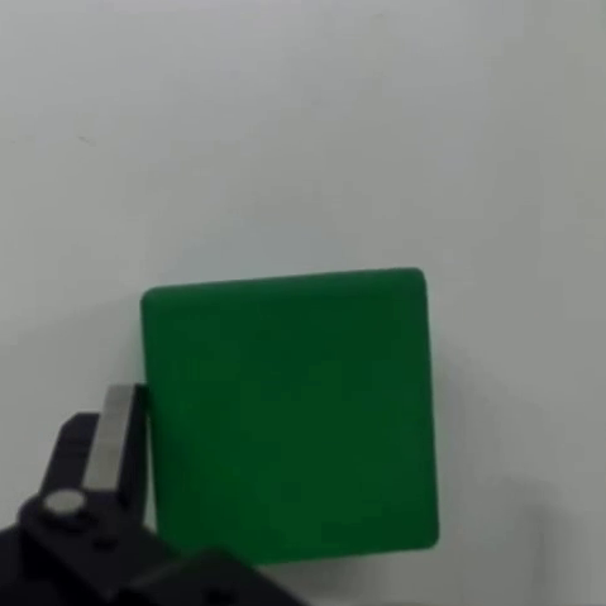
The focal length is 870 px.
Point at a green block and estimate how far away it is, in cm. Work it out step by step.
Position in the image: (290, 389)
Edge pixels: (281, 279), (303, 559)
Span in pixels = √((303 - 281)² + (559 - 279)²) = 281 px
True span ≈ 5.2 cm
Distance = focal length · true span / span in pixels = 870 · 5.2 / 281 = 16.1 cm
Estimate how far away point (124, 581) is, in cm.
9.9
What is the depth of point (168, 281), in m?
0.197
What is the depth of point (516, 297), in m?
0.201
